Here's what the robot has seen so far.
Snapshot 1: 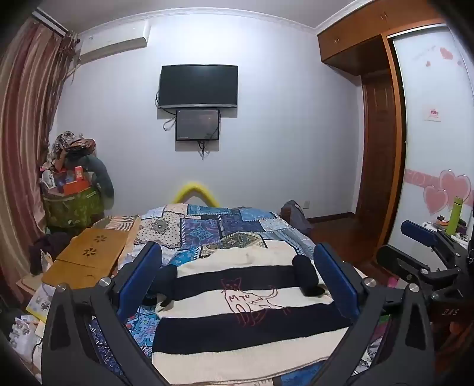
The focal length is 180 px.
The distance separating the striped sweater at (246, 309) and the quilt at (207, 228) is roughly 0.6 m.
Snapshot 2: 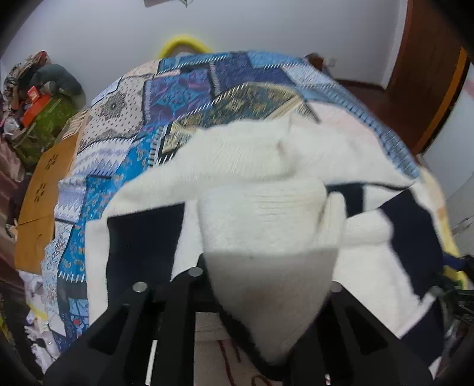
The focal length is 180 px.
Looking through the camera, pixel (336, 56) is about 1.1 m away.
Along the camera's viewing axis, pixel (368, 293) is 0.1 m out.
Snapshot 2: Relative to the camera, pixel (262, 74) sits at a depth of 0.4 m.
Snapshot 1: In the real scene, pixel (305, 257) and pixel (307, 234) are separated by 1.3 m, point to point.
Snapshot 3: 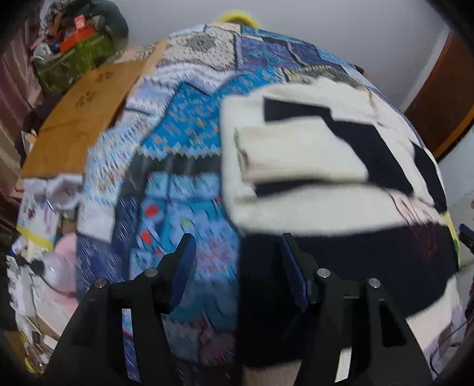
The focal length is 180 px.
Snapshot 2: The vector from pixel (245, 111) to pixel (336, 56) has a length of 1.7 m.
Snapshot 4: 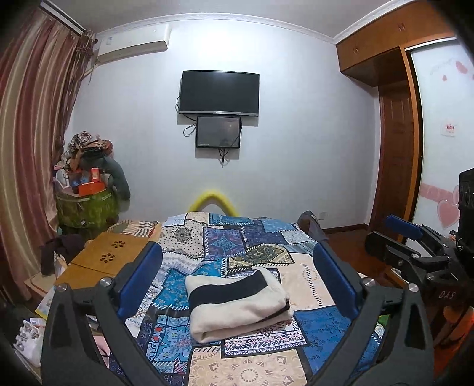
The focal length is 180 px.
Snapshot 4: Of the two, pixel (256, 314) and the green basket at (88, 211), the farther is the green basket at (88, 211).
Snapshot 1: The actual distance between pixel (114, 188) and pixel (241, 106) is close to 1.5 m.
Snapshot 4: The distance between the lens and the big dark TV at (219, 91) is 1.5 m.
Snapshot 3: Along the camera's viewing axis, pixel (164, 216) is 0.2 m out.
